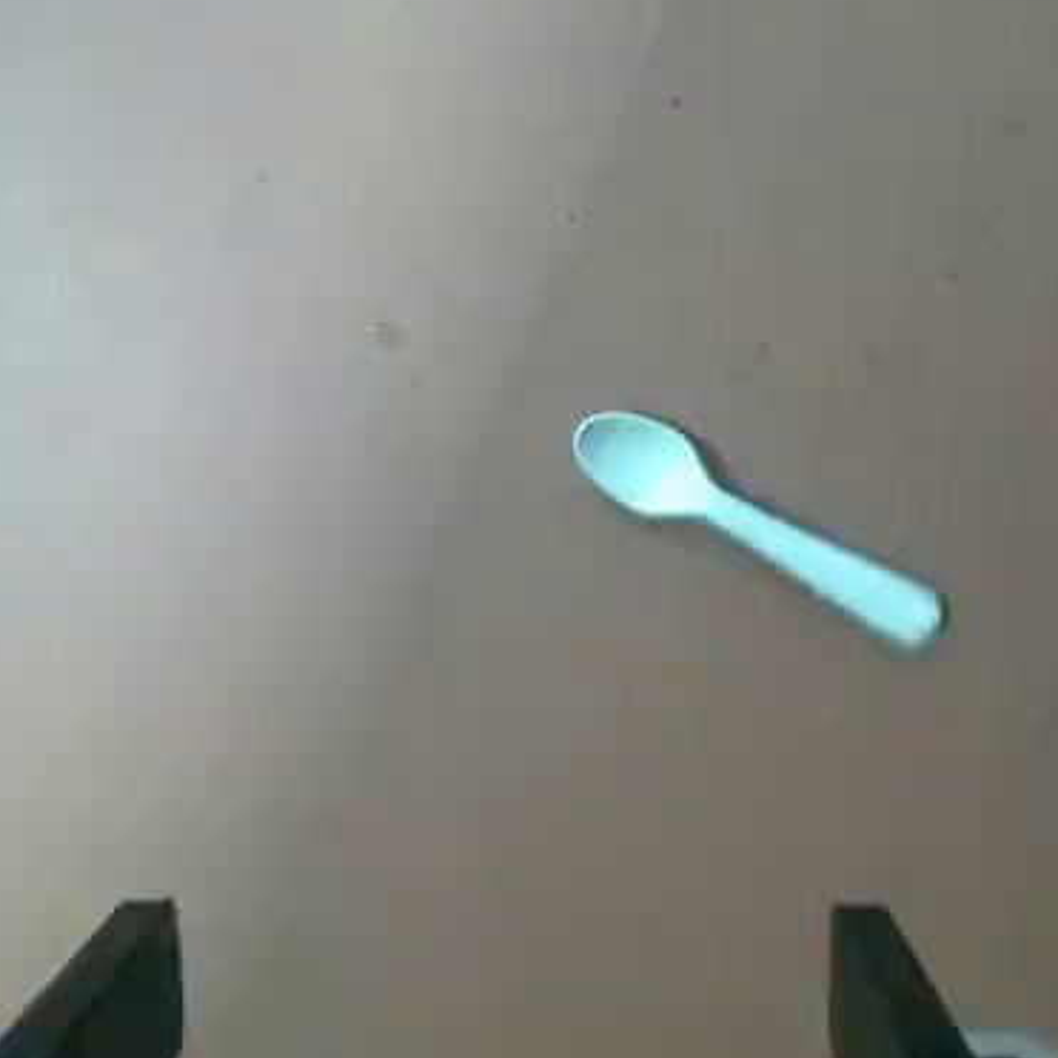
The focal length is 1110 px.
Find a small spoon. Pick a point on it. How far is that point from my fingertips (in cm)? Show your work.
Where the fingertips would meet: pixel (513, 916), depth ≈ 15.6 cm
Small spoon: pixel (757, 526), depth ≈ 40.6 cm
Ahead = object depth − fingertip depth = 40.6 − 15.6 = 25.0 cm
Right of the fingertips ≈ 7.6 cm
Down from the fingertips ≈ -5.6 cm
Total distance = √(ahead² + right² + down²) = √(25.0² + 7.6² + (-5.6)²) = 26.7 cm
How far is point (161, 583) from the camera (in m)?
0.422
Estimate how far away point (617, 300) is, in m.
0.395
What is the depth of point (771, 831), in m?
0.429
